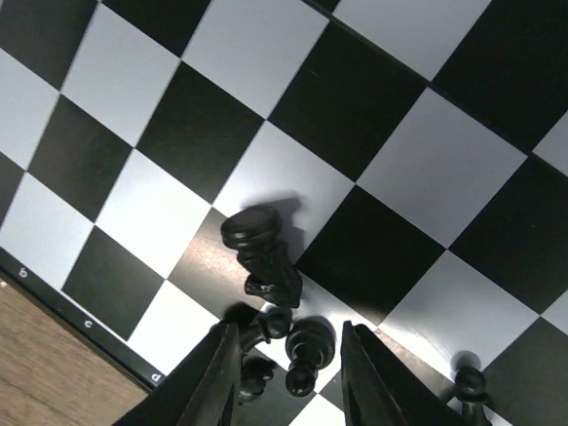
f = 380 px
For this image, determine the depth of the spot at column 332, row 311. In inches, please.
5 inches.
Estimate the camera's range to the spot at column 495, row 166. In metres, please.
0.10 metres.
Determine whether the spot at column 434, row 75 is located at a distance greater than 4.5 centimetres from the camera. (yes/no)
Yes.
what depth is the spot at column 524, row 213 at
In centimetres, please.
10 centimetres.
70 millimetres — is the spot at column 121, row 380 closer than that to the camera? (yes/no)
No.
